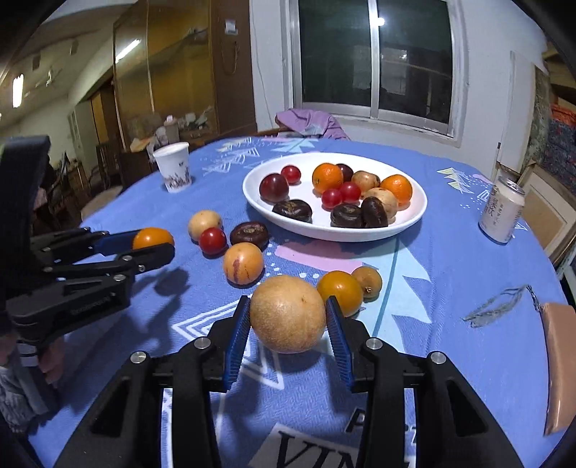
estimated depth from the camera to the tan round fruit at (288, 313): 11 centimetres
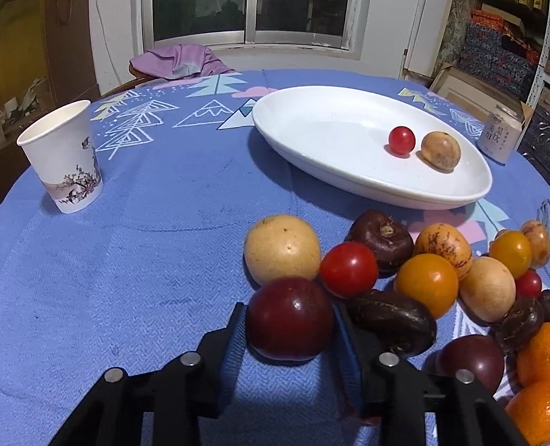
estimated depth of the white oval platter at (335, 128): 28 centimetres
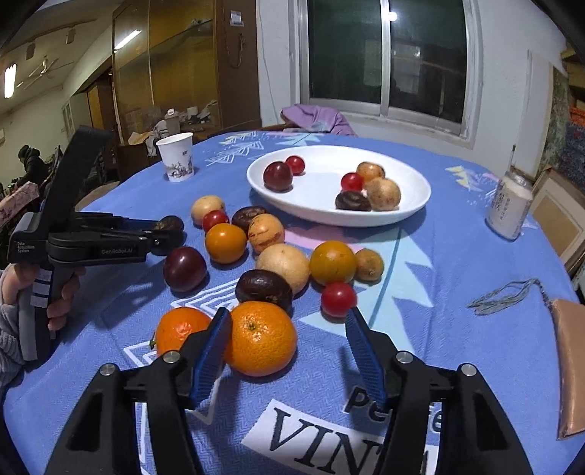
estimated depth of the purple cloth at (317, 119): 108 centimetres
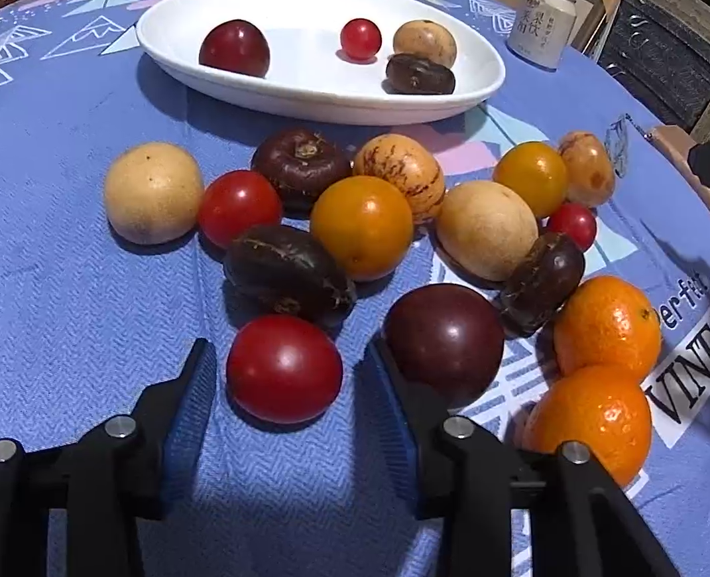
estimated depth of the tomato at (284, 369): 10 centimetres
